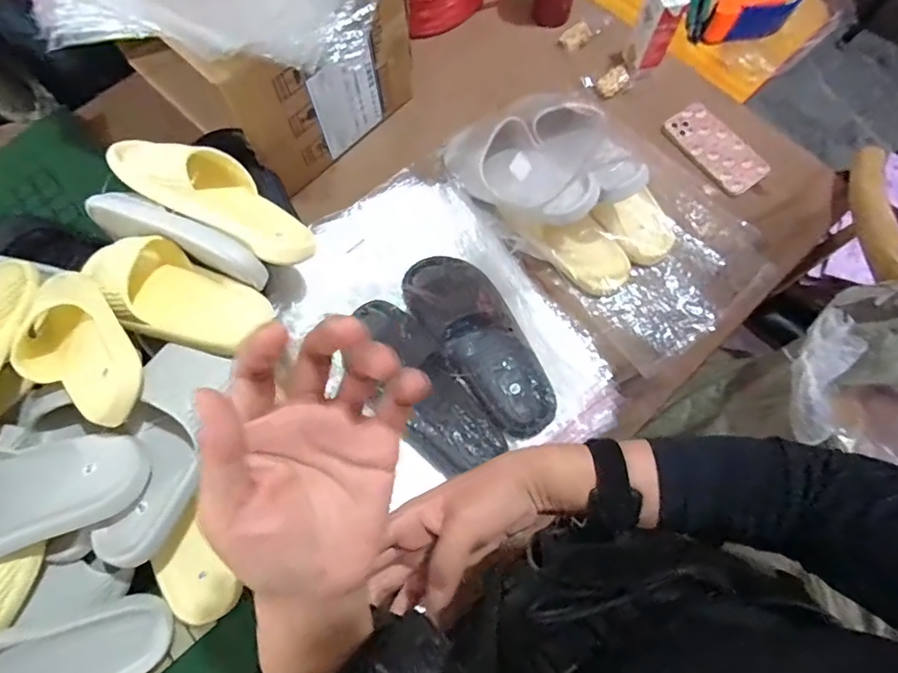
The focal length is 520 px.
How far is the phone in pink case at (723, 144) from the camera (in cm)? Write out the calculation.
Edge pixels: (676, 113), (754, 185)
Physical size across the line of sight ≈ 16.5 cm
Apparent size = √((754 − 676)² + (185 − 113)²) = 106 px
Distance = focal length × physical size ÷ apparent size = 520 × 16.5 ÷ 106 = 80.9 cm
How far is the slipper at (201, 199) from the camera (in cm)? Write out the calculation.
Edge pixels: (111, 144), (313, 253)
Physical size across the line of sight ≈ 27.7 cm
Apparent size = √((313 − 111)² + (253 − 144)²) = 230 px
Distance = focal length × physical size ÷ apparent size = 520 × 27.7 ÷ 230 = 62.6 cm
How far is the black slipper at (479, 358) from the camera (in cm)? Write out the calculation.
Edge pixels: (421, 259), (545, 427)
Physical size across the line of sight ≈ 26.1 cm
Apparent size = √((545 − 421)² + (427 − 259)²) = 209 px
Distance = focal length × physical size ÷ apparent size = 520 × 26.1 ÷ 209 = 64.9 cm
